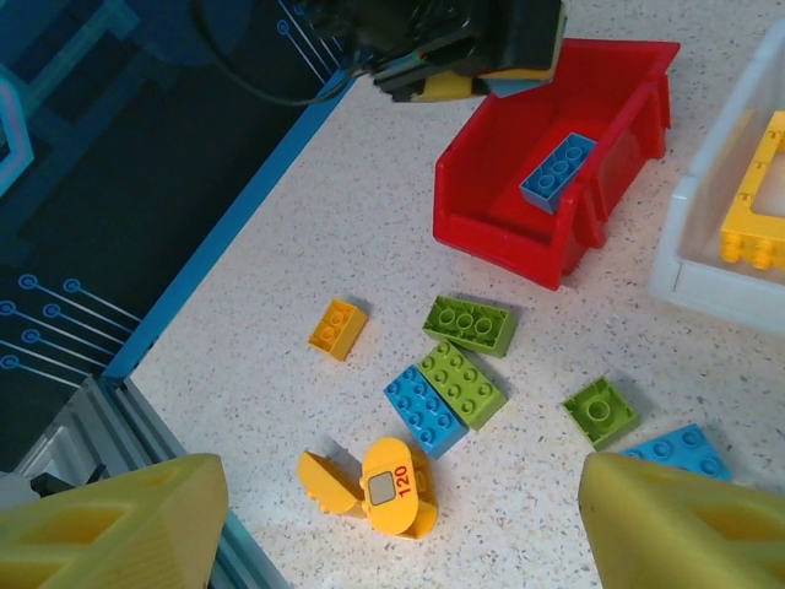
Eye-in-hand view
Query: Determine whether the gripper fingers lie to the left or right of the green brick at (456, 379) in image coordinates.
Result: left
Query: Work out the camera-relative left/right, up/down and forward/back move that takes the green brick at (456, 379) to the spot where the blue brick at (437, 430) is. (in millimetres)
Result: 15 mm left; 33 mm down; 11 mm back
